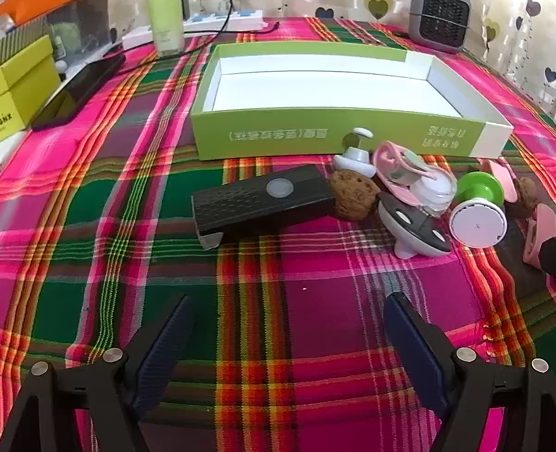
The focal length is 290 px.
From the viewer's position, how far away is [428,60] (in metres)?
0.250

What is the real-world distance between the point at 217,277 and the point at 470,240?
5.35 inches

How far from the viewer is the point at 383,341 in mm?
110

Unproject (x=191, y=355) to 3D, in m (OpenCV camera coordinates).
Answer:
(-0.037, 0.054, 0.107)

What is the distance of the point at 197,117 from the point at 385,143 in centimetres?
11.2

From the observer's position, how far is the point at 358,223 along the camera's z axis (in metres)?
0.148

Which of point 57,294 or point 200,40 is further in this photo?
point 200,40

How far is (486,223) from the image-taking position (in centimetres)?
11.9

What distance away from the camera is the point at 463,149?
17.8 cm

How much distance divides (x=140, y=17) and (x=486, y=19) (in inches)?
33.61

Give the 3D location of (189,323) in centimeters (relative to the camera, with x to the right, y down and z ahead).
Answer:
(-3.6, 4.0, 10.8)

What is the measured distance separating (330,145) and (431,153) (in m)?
0.079

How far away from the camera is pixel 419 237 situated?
0.114 meters

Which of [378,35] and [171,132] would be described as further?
[378,35]

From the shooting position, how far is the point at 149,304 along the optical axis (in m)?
0.121

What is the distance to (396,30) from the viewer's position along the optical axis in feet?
1.474

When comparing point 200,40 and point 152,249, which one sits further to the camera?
point 200,40

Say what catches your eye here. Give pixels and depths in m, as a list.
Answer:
- empty green box (335, 91): 0.238 m
